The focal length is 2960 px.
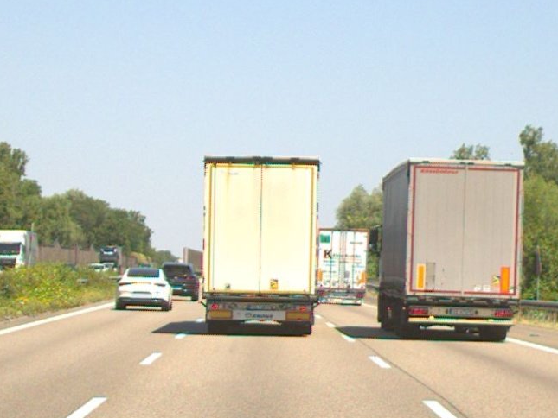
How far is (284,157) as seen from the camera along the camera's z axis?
65.1 metres

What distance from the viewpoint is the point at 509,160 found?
64287 mm

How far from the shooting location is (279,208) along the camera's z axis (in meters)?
65.3

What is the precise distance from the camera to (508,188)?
64436 millimetres

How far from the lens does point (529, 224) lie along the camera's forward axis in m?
64.4

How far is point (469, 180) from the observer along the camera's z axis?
64.5 metres

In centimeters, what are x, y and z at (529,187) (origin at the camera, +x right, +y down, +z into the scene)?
(543, -46, 6443)

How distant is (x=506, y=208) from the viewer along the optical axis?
6441 cm

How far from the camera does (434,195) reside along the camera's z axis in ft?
211

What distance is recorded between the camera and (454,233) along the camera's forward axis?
6445 centimetres
